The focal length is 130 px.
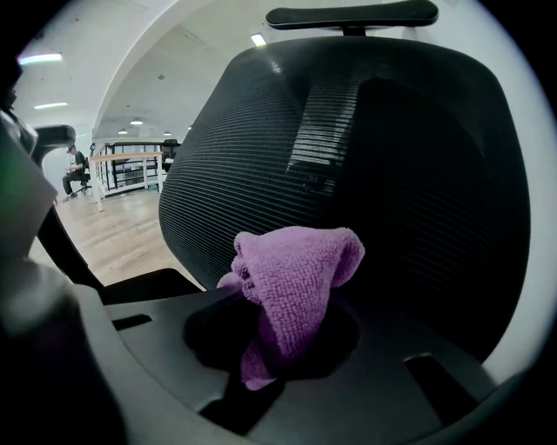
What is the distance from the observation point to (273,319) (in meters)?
0.061

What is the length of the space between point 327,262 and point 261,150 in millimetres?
111

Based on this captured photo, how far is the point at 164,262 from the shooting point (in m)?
0.717

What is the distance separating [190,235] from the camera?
0.149m

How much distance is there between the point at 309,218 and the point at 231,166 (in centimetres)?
9.5

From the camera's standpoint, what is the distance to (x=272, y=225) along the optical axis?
10.5 cm

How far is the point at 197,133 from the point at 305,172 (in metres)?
0.187

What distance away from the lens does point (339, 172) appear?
88mm

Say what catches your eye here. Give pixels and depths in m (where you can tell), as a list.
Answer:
- headrest (353, 16)
- purple cloth (296, 276): 0.066 m

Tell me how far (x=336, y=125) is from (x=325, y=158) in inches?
1.36

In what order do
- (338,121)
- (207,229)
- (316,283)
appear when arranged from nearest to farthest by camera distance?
(316,283), (338,121), (207,229)

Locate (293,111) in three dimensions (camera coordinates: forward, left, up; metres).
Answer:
(0.109, -0.019, 0.108)

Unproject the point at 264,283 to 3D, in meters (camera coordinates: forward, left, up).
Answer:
(0.065, 0.006, -0.034)

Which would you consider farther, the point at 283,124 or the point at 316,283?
the point at 283,124

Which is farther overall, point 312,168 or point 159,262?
point 159,262

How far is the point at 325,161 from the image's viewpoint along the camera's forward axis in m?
0.093

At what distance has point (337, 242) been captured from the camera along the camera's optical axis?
0.073 m

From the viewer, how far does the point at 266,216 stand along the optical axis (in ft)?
0.354
